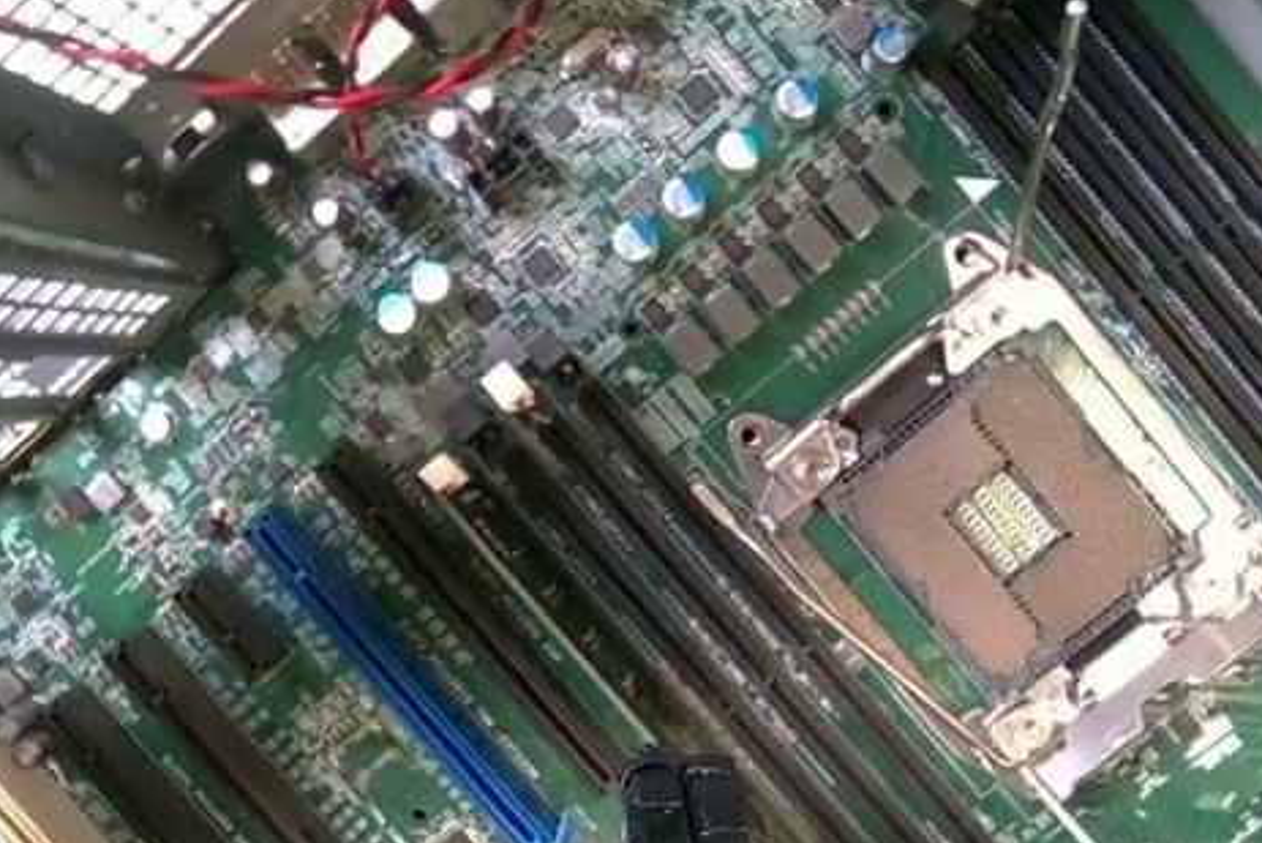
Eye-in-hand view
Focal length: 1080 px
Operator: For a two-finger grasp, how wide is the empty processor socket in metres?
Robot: roughly 0.049 m
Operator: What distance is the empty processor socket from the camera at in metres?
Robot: About 0.217 m.
